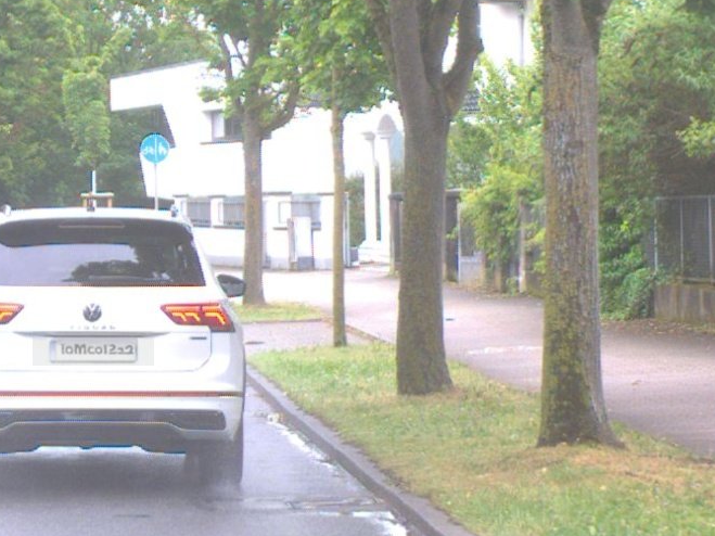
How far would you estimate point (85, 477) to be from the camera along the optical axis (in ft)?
67.8

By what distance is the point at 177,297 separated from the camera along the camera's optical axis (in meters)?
20.7

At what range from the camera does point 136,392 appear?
20644 mm

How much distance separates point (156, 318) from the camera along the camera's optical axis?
2068 cm

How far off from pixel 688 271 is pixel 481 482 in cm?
2735

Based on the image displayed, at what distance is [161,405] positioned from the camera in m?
20.6

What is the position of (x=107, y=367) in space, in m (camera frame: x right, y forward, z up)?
(-1.39, 20.65, -0.55)

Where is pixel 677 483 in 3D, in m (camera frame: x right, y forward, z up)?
(1.64, 19.23, -1.10)

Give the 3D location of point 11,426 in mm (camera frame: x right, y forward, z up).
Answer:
(-1922, 20586, -879)

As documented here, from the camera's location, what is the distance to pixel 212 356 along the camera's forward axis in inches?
817

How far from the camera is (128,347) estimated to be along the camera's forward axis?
67.8 ft

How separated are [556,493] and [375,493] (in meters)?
2.02

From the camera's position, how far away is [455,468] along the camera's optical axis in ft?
67.8

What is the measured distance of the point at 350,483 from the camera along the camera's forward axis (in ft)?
70.7
